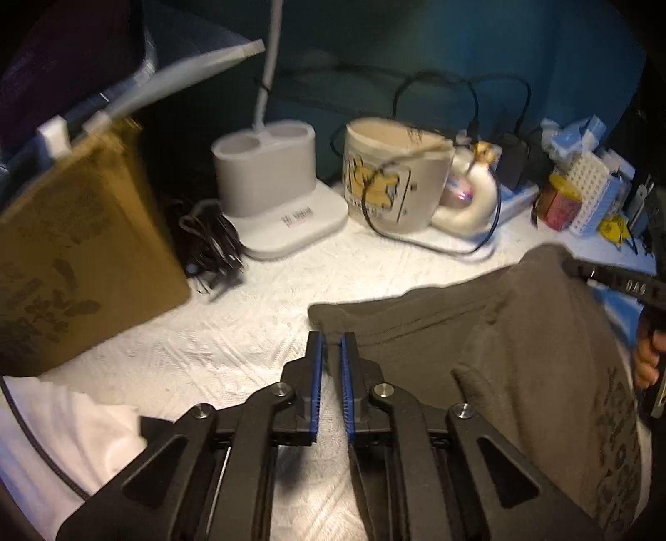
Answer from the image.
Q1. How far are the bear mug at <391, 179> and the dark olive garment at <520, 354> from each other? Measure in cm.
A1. 15.0

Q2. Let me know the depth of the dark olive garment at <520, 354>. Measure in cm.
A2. 11.4

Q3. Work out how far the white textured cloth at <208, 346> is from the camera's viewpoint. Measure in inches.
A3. 5.6

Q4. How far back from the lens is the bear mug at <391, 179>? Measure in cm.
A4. 18.0

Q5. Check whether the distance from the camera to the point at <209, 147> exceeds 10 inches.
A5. No

